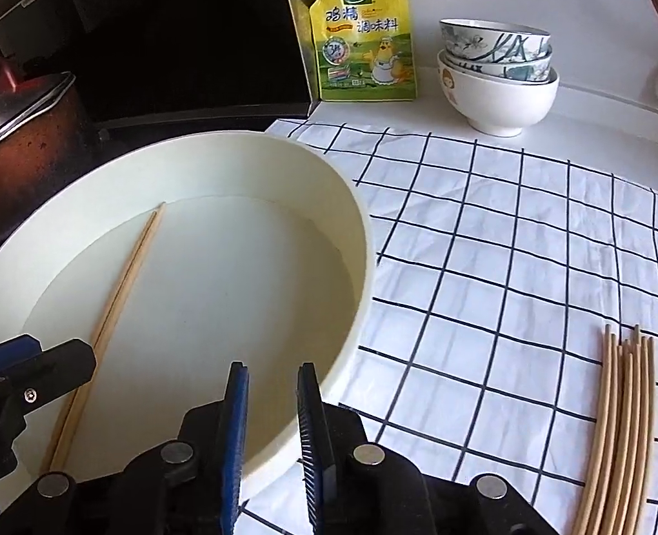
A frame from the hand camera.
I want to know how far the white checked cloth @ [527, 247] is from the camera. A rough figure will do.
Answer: 28 centimetres
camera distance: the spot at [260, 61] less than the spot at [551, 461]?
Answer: no
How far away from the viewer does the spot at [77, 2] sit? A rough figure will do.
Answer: 41 centimetres
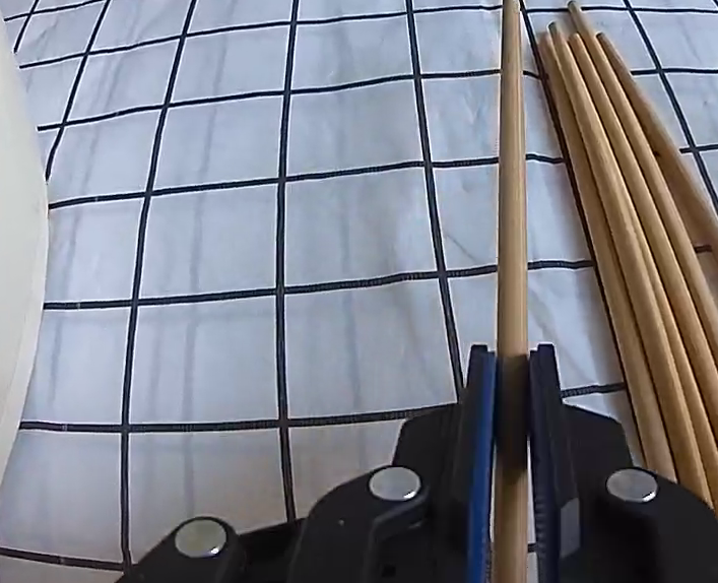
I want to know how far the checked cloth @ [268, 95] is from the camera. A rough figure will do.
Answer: 21 centimetres
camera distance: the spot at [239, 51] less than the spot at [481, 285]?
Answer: no
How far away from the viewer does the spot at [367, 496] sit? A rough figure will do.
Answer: 8 centimetres
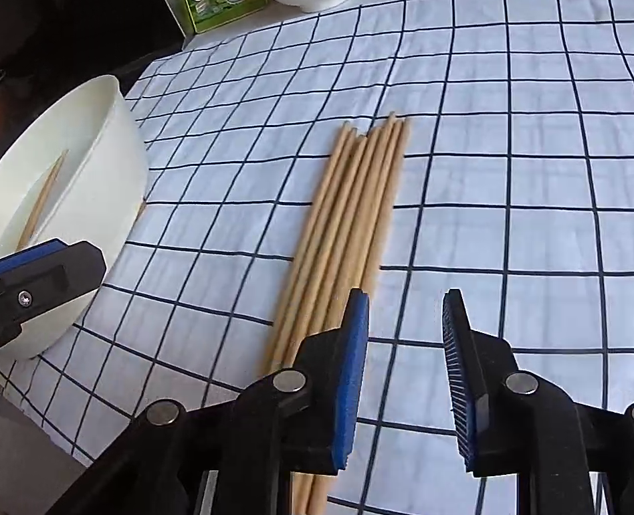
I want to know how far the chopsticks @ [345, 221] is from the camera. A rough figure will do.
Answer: 22 centimetres
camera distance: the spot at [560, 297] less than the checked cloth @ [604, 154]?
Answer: yes
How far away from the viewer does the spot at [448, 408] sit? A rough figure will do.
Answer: 16 centimetres
